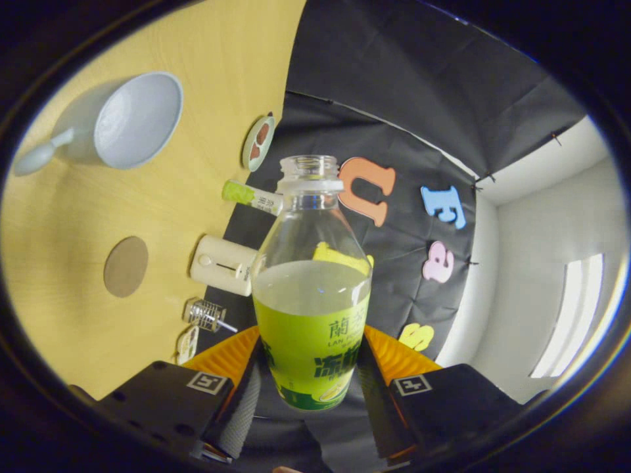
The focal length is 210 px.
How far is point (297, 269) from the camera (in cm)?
9.0
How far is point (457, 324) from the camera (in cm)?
109.1
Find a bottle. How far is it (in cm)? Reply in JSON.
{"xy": [311, 267], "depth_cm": 9.0}
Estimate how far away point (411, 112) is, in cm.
76.7
